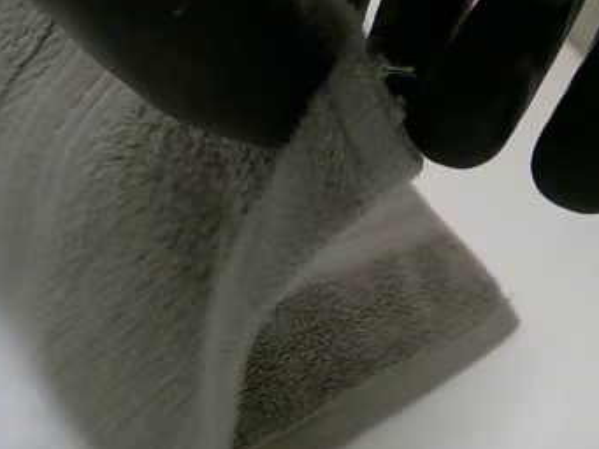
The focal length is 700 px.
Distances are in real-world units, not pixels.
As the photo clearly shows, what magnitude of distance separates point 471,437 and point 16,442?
0.613 ft

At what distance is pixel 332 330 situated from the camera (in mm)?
308

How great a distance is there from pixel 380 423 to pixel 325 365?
0.110ft

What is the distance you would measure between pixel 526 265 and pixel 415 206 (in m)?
0.08

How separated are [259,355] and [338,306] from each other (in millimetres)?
49

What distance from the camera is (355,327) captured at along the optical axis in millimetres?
315

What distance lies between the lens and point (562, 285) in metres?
0.40

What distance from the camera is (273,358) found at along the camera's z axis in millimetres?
287

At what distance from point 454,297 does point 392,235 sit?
0.04m

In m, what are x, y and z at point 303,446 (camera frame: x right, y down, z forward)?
(0.002, 0.086, 0.270)

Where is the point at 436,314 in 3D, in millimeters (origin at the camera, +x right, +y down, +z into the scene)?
(69, 45, 342)

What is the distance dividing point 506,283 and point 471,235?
0.110 ft

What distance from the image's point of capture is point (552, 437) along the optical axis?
32.9 cm

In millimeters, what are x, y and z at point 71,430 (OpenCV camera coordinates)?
(-74, 68, 236)

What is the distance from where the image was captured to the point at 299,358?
11.48 inches

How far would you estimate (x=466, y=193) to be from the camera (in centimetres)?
41.4

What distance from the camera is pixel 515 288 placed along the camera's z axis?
1.248 feet

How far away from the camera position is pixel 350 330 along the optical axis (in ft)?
1.02
